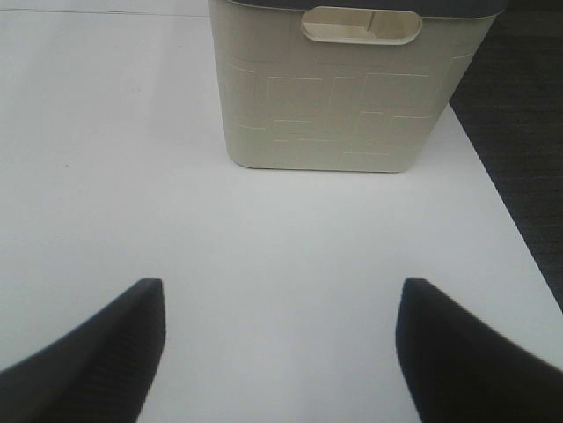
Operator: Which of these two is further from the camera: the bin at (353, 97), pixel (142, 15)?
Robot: Pixel (142, 15)
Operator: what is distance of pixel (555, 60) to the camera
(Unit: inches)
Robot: 76.1 in
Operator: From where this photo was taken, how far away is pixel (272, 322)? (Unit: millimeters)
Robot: 327 mm
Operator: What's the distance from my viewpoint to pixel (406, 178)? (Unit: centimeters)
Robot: 43.6 cm
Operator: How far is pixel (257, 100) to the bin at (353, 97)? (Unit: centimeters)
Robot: 7.5 cm
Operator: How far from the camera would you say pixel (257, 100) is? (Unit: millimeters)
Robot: 345 mm
